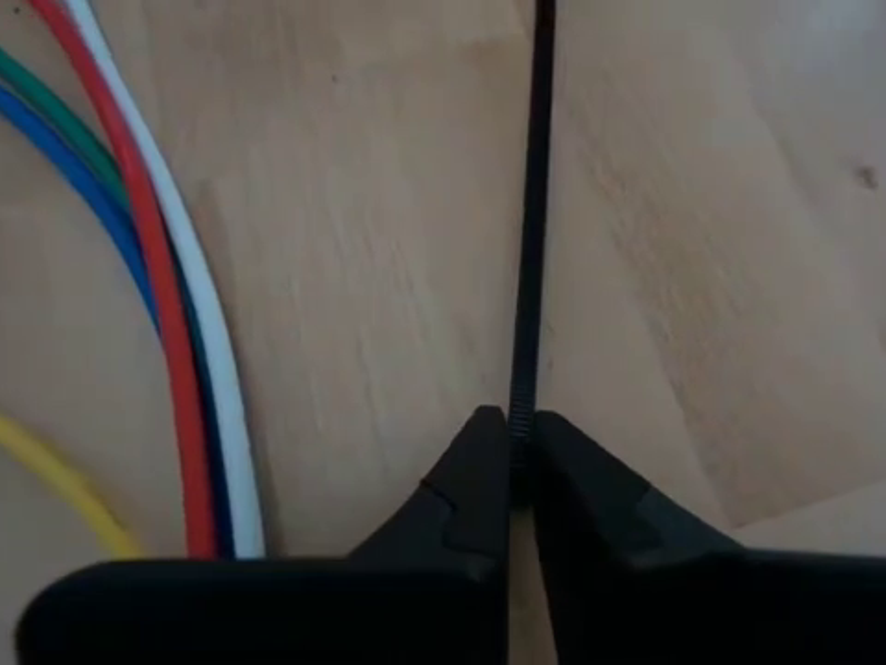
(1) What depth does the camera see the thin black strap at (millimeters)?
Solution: 109
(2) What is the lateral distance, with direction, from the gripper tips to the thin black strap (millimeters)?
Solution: 2 right
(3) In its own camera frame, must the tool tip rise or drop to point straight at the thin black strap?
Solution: up
